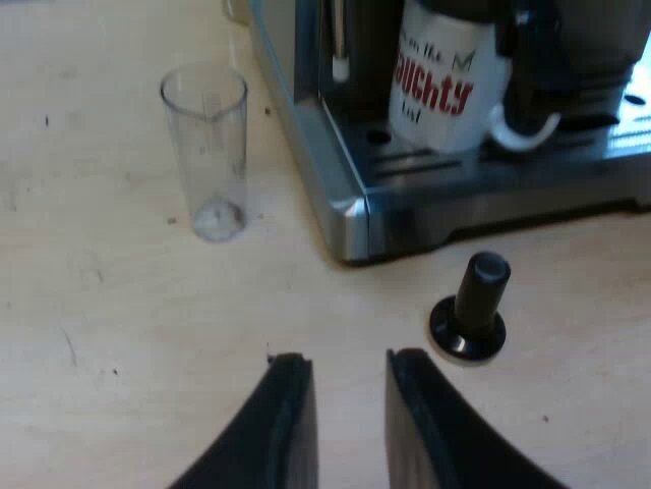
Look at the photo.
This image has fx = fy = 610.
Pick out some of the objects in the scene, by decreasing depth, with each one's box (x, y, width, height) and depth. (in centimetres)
silver espresso machine: [251, 0, 400, 262], 46.2 cm
clear glass: [161, 63, 86, 178], 40.2 cm
white mug: [389, 0, 171, 153], 39.7 cm
black coffee tamper: [430, 252, 81, 109], 38.8 cm

